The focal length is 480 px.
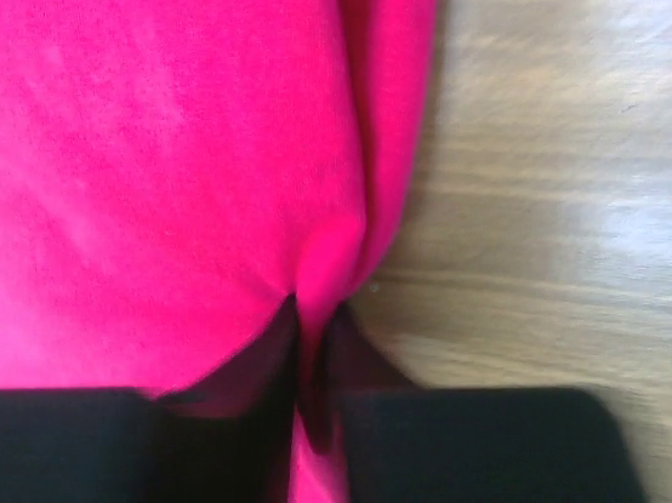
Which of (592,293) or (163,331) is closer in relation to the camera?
(592,293)

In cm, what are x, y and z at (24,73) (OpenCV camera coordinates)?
(-9.4, -5.4, 14.1)

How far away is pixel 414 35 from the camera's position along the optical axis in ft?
0.363

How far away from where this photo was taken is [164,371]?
0.564 ft

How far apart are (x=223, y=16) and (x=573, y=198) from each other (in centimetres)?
9.9

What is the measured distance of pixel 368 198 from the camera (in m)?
0.130

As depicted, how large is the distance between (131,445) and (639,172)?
0.390 feet

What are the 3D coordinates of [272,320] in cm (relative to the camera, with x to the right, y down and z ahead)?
(-1.6, 1.8, 12.3)

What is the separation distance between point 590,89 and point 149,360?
0.523ft

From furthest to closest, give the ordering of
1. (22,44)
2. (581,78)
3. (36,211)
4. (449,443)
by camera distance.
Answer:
1. (36,211)
2. (22,44)
3. (581,78)
4. (449,443)

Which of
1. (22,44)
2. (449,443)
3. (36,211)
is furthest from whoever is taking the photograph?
(36,211)

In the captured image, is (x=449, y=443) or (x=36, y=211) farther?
(x=36, y=211)

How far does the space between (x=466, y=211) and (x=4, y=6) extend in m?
0.142

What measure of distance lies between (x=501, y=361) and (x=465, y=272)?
0.031m

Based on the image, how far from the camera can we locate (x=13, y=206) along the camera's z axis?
0.162 m

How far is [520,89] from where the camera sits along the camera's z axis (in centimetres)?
11.1

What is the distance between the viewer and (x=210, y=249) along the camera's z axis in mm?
149

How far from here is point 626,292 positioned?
0.123 meters

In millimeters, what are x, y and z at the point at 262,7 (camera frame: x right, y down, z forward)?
(-18, -60, 116)

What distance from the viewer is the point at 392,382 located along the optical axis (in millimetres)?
82

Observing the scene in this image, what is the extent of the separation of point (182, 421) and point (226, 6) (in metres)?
0.111

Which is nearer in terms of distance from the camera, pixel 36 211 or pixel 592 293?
pixel 592 293

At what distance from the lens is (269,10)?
116mm
